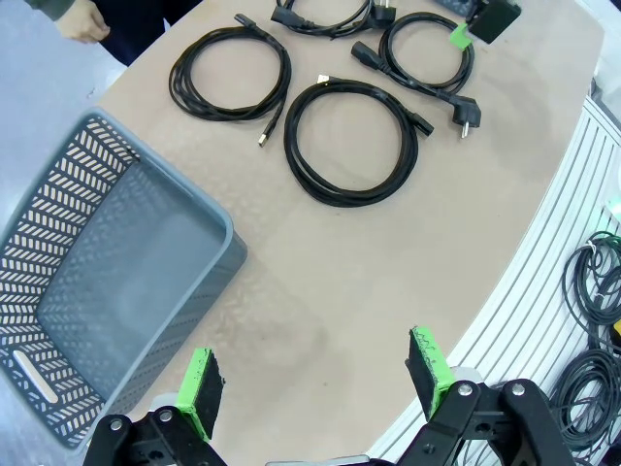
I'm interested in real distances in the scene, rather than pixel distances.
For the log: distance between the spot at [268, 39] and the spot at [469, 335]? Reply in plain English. The estimated distance from the spot at [469, 335] to the spot at [268, 39] is 21.7 in.
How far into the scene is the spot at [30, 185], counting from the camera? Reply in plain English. From the viewpoint of this photo, the spot at [30, 185] is 11.3 in away.
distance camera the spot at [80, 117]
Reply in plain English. Relative to the camera, the spot at [80, 117] sits at a depth of 11.7 in.
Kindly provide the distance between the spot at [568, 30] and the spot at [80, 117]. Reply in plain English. Straight-line distance, the spot at [568, 30] to the spot at [80, 117]: 31.9 in.
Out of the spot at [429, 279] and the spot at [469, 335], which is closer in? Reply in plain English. For the spot at [429, 279] versus the spot at [469, 335], closer to the camera is the spot at [429, 279].
